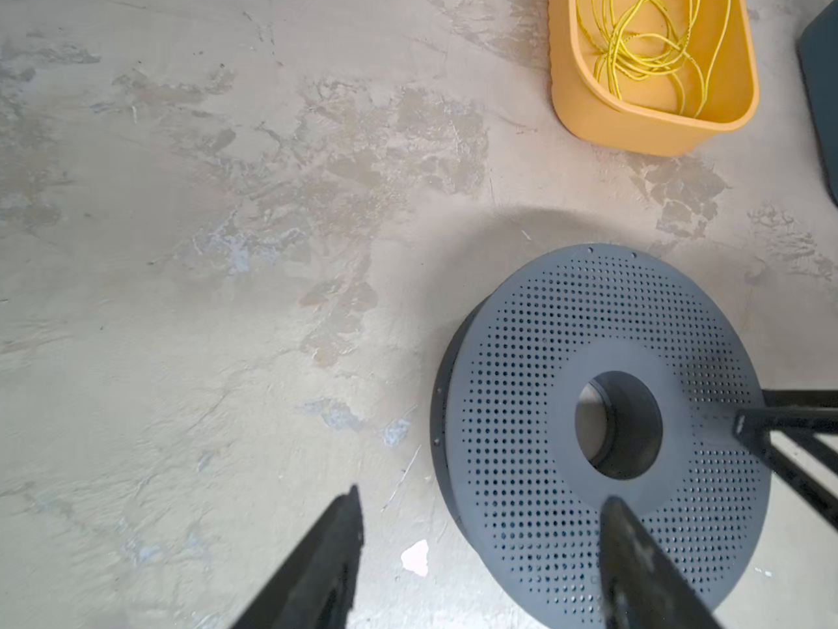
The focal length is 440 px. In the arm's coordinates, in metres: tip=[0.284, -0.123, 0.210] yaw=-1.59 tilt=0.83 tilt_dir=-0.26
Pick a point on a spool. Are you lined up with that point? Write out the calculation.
Spool: at (523, 370)
Spot straight below the gripper: (395, 467)
Gap right in the image: about 0.060 m
Gap up in the image: about 0.049 m
Image right, in the arm's axes = (cos(yaw), sin(yaw)) = (cos(-1.59), sin(-1.59)) = (-0.019, -1.000)
Image up, in the arm's axes = (-sin(yaw), cos(yaw)) = (1.000, -0.019)
Move = gap right * image right + gap up * image up = 0.060 * (-0.019, -1.000) + 0.049 * (1.000, -0.019) = (0.048, -0.061) m
New position = tip + move = (0.284, -0.123) + (0.048, -0.061) = (0.332, -0.184) m
Distance to move = sqrt(0.048^2 + (-0.061)^2) = 0.078 m
Lined up (within 0.02 m)? 0.078 >= 0.02, so no
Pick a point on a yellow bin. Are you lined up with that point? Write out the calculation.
Yellow bin: at (624, 126)
Spot straight below the gripper: (395, 467)
Gap right in the image: about 0.154 m
Gap up in the image: about 0.224 m
Image right, in the arm's axes = (cos(yaw), sin(yaw)) = (cos(-1.59), sin(-1.59)) = (-0.019, -1.000)
Image up, in the arm's axes = (-sin(yaw), cos(yaw)) = (1.000, -0.019)
Move = gap right * image right + gap up * image up = 0.154 * (-0.019, -1.000) + 0.224 * (1.000, -0.019) = (0.221, -0.158) m
New position = tip + move = (0.284, -0.123) + (0.221, -0.158) = (0.505, -0.281) m
Distance to move = sqrt(0.221^2 + (-0.158)^2) = 0.272 m
Lined up (within 0.02 m)? 0.272 >= 0.02, so no
